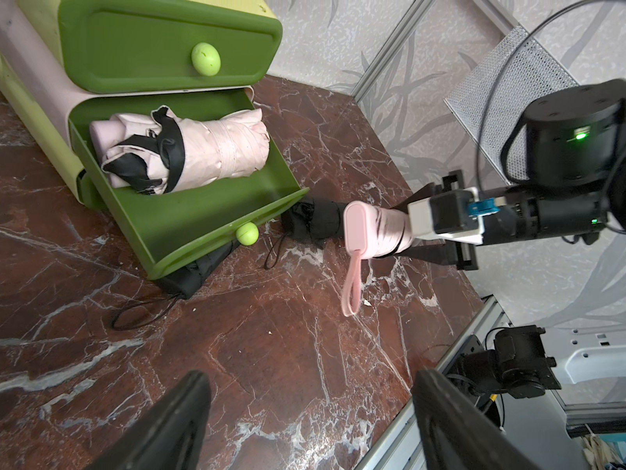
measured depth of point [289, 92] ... 66.6 cm
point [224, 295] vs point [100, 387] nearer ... point [100, 387]
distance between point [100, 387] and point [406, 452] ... 38.3 cm
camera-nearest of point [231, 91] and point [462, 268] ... point [462, 268]
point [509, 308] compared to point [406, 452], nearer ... point [406, 452]
